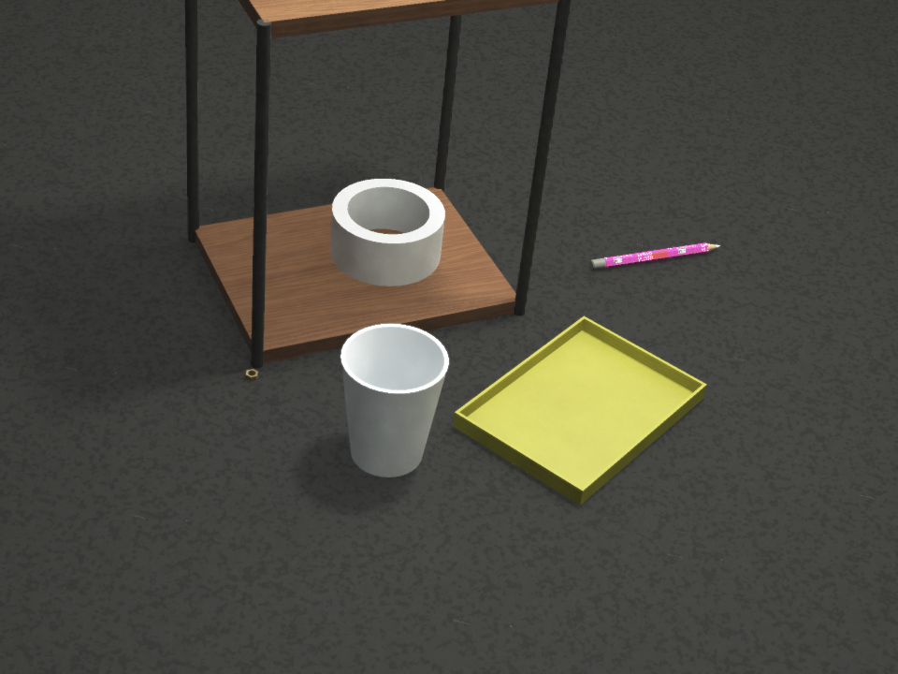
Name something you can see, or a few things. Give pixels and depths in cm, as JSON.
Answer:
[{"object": "pencil", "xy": [651, 256], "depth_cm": 158.9}, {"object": "cup", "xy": [385, 414], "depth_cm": 127.7}]

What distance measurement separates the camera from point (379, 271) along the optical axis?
149.5 centimetres

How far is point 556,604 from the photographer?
1242mm

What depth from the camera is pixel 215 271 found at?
150.2 cm

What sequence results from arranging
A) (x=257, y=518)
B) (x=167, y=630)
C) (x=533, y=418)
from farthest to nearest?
1. (x=533, y=418)
2. (x=257, y=518)
3. (x=167, y=630)

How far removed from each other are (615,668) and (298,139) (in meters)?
0.731

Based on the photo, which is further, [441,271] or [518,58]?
[518,58]

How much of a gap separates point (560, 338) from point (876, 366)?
11.43 inches

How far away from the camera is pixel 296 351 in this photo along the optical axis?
1.435 meters

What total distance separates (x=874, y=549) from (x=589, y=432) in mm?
248

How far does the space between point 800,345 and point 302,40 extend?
0.692 meters

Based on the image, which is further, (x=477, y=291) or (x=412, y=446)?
(x=477, y=291)

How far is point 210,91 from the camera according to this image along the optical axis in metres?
1.767

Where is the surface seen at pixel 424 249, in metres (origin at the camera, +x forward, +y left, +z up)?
(1.495, 0.022, 0.079)

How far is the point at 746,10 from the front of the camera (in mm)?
2023

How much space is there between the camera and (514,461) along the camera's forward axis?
1.355 m

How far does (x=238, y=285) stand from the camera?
4.875ft

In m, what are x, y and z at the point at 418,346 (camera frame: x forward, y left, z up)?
(1.326, 0.024, -0.008)
